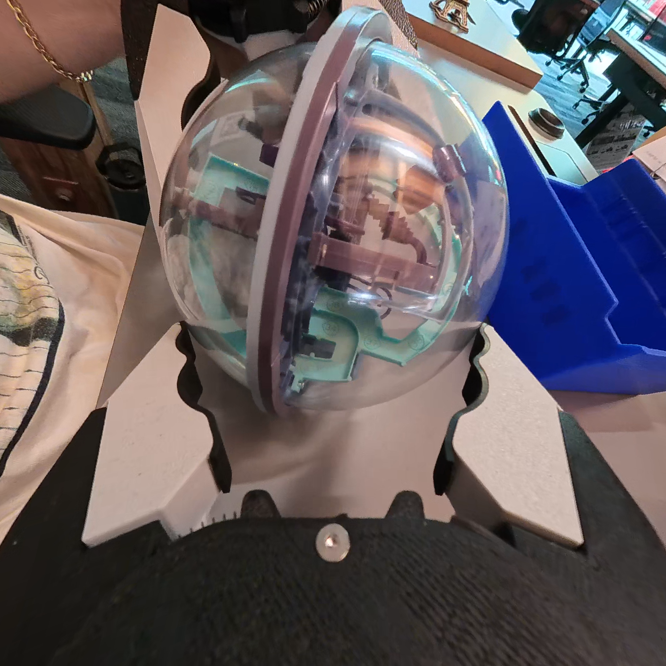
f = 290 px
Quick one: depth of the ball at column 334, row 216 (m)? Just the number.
0.079
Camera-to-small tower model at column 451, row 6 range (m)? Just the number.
0.664
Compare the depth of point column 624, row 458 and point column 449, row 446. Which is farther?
point column 624, row 458
